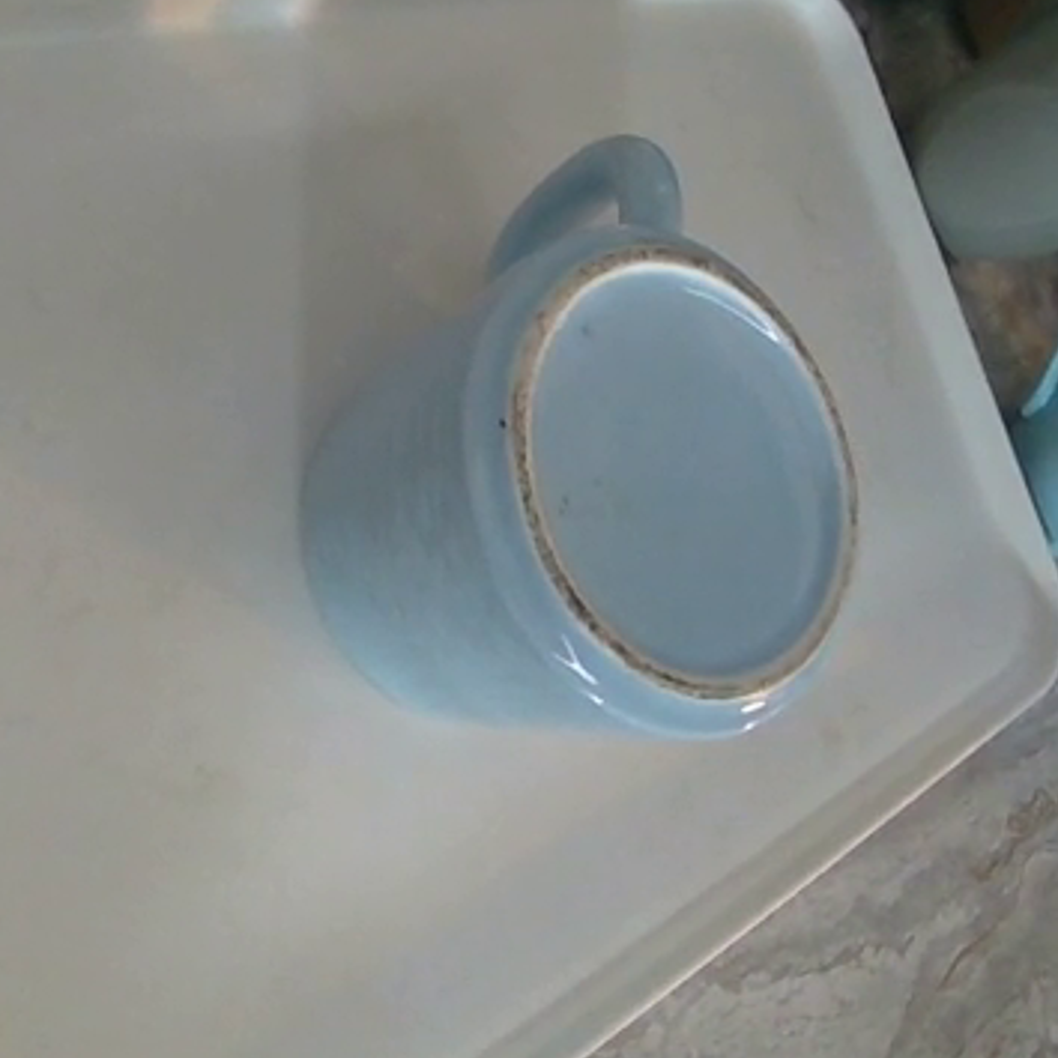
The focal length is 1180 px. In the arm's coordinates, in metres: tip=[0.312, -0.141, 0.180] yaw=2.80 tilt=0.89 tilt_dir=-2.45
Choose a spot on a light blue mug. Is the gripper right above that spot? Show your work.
Light blue mug: pixel (611, 494)
Going straight down, the gripper lands at: (48, 861)
Error right in the picture ≈ 0.077 m
Error up in the picture ≈ 0.066 m
Picture right, in the arm's axes = (cos(yaw), sin(yaw)) = (cos(2.80), sin(2.80)) = (-0.942, 0.335)
Picture up, in the arm's axes = (-sin(yaw), cos(yaw)) = (-0.335, -0.942)
Move = error right × picture right + error up × picture up = 0.077 × (-0.942, 0.335) + 0.066 × (-0.335, -0.942) = (-0.095, -0.036) m
Target = tip + move = (0.312, -0.141) + (-0.095, -0.036) = (0.217, -0.177) m
Distance to move = √((-0.095)² + (-0.036)²) = 0.102 m
Lined up (within 0.02 m)? 0.102 ≥ 0.02, so no
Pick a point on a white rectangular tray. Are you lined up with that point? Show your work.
White rectangular tray: pixel (16, 360)
Going straight down, the gripper lands at: (48, 861)
Error right in the picture ≈ -0.017 m
Error up in the picture ≈ 0.100 m
Picture right, in the arm's axes = (cos(yaw), sin(yaw)) = (cos(2.80), sin(2.80)) = (-0.942, 0.335)
Picture up, in the arm's axes = (-sin(yaw), cos(yaw)) = (-0.335, -0.942)
Move = error right × picture right + error up × picture up = -0.017 × (-0.942, 0.335) + 0.100 × (-0.335, -0.942) = (-0.017, -0.100) m
Target = tip + move = (0.312, -0.141) + (-0.017, -0.100) = (0.295, -0.241) m
Distance to move = √((-0.017)² + (-0.100)²) = 0.101 m
Lined up (within 0.02 m)? 0.101 ≥ 0.02, so no
